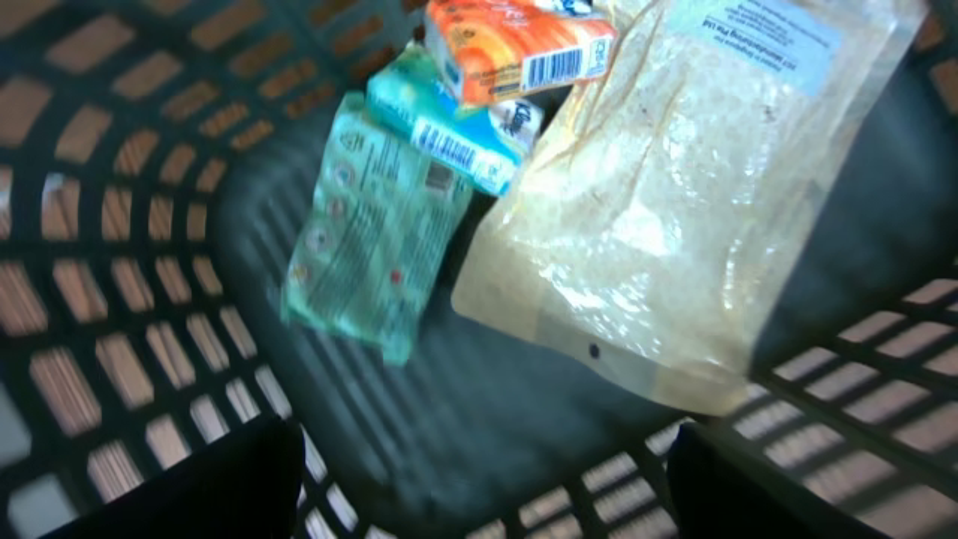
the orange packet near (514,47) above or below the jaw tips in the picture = above
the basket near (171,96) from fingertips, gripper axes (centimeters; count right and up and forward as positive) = -12, +5, +13
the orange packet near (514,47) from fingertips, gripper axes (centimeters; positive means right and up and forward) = +1, +7, +15
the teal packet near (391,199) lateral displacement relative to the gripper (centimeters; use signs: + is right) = -4
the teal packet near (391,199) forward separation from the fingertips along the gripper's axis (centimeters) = 16
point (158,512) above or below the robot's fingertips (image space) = below
